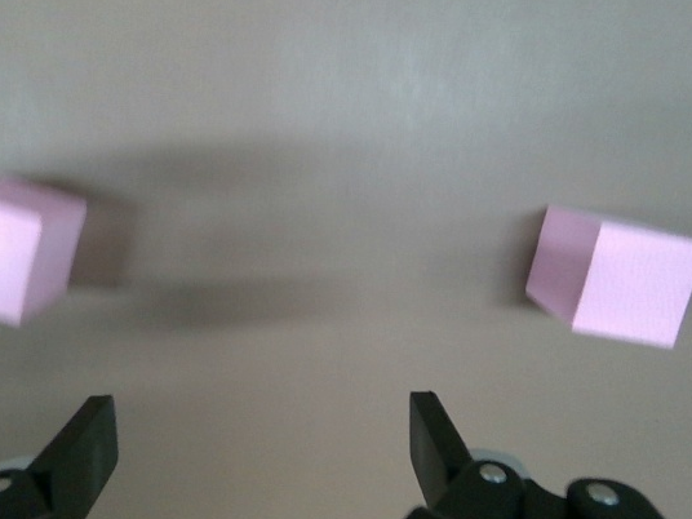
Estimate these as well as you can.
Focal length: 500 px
Swinging the camera left or right would put the pink block at pixel x=3, y=235 closer to the centre of view. Which is it?
Left
When swapping the purple block at pixel x=617, y=279 and the pink block at pixel x=3, y=235, which object travels toward the left of the frame: the purple block at pixel x=617, y=279 or the pink block at pixel x=3, y=235?
The purple block
